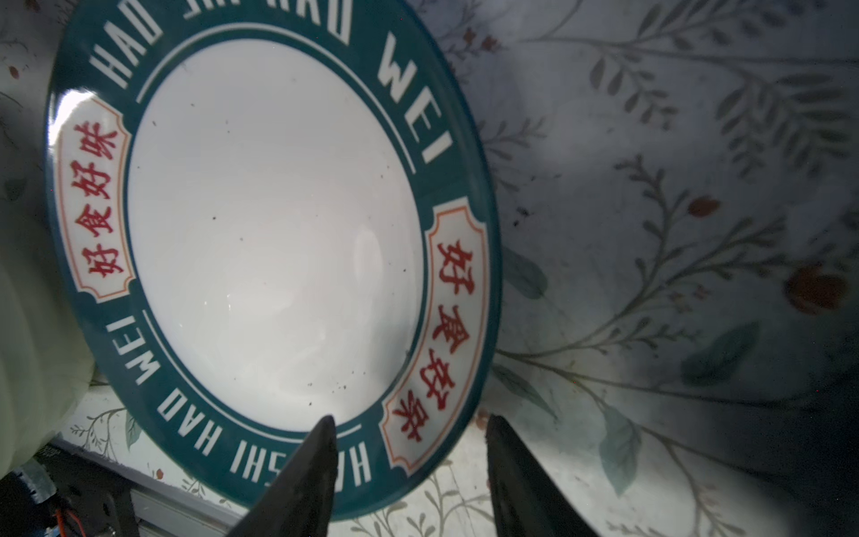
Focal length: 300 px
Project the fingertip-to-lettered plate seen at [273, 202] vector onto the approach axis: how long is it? ~2.1 inches
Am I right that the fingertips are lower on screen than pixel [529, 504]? no
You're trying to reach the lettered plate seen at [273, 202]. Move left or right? left
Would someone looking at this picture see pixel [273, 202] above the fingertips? yes
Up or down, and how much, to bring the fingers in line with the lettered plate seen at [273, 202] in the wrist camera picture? 2.1 inches up
